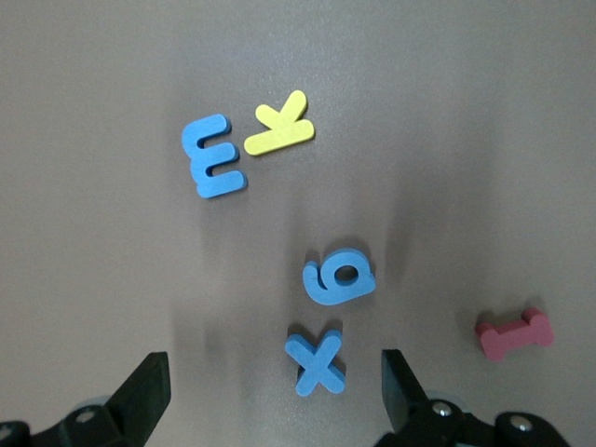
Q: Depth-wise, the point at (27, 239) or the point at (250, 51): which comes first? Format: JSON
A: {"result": "point at (250, 51)"}
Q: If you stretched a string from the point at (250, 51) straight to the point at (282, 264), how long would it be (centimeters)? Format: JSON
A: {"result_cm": 10.3}
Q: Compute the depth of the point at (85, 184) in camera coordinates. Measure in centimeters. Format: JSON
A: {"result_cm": 18.5}
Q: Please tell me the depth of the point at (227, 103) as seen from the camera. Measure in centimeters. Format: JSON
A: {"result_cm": 17.2}
